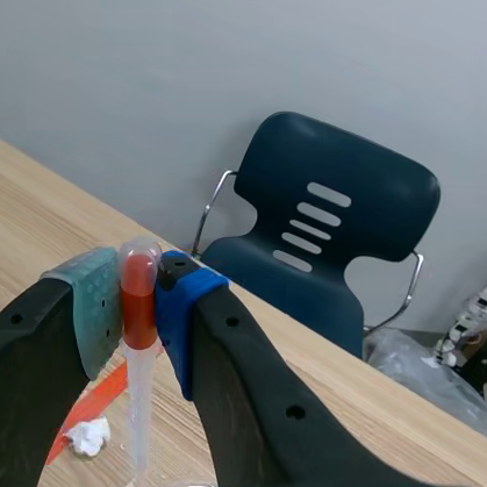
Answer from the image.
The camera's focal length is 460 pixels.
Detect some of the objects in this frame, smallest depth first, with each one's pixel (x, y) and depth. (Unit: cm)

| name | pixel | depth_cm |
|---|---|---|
| crumpled white paper | [86, 438] | 34.9 |
| orange strip | [92, 405] | 38.7 |
| dark blue chair | [323, 197] | 107.1 |

